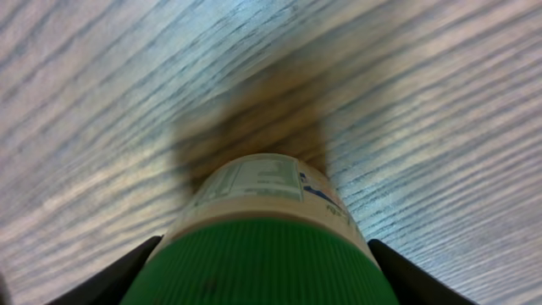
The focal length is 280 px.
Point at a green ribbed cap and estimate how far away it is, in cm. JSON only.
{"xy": [258, 261], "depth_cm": 5.7}
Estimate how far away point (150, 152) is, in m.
0.12
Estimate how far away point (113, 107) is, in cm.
11.4
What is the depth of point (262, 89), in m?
0.11
